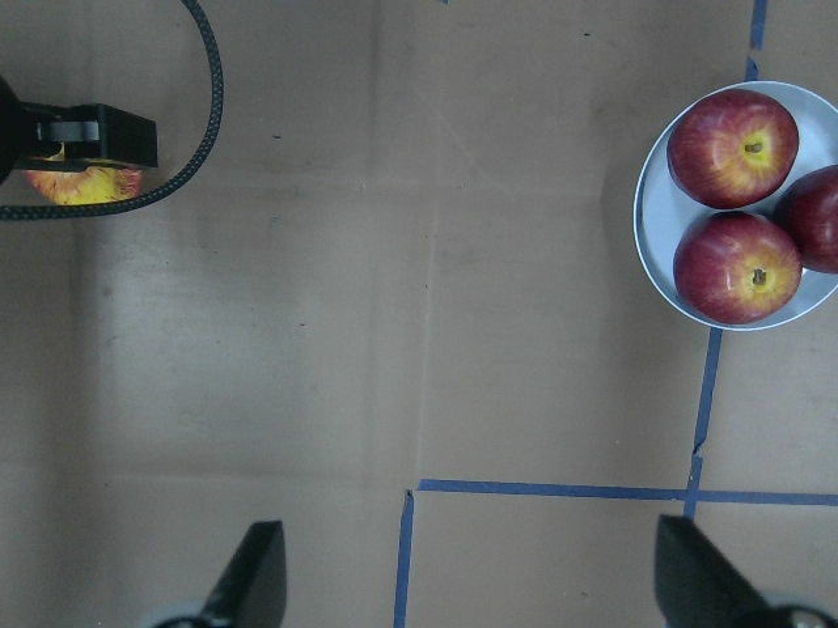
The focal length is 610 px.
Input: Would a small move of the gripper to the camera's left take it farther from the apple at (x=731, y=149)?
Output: yes
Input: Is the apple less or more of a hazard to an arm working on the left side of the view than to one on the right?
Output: less
